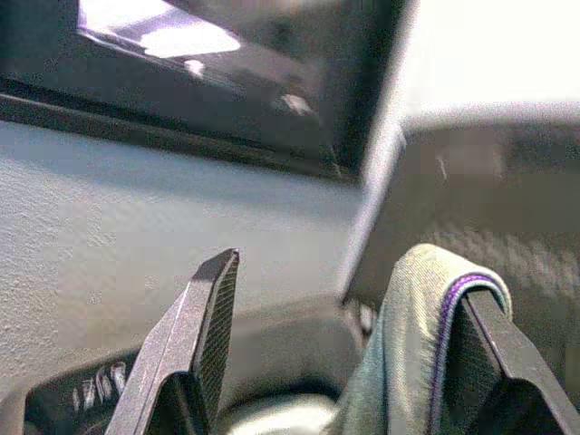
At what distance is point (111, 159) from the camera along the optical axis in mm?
418

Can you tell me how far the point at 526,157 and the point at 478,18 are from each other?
0.980ft

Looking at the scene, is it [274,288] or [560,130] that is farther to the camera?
[274,288]

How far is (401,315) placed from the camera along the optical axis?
0.094 meters

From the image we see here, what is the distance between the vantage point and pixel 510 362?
2.70 inches

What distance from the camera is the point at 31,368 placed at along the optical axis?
0.422 m

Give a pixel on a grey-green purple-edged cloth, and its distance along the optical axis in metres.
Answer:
(412, 353), 0.087 metres

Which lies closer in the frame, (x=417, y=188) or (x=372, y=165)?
(x=417, y=188)

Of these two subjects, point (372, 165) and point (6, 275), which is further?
point (372, 165)

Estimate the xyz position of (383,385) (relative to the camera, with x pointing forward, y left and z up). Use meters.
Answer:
(0.097, -0.025, -0.046)

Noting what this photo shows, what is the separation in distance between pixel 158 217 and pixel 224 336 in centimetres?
40.4

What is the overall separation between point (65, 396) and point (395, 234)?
38.2cm

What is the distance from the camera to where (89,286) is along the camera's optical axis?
437 millimetres

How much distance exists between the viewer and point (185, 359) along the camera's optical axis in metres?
0.068

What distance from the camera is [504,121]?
0.403m

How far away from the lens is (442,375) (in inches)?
3.22

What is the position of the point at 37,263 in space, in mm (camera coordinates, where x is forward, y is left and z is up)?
(400, 277, -56)

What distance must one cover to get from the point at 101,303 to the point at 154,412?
17.60 inches
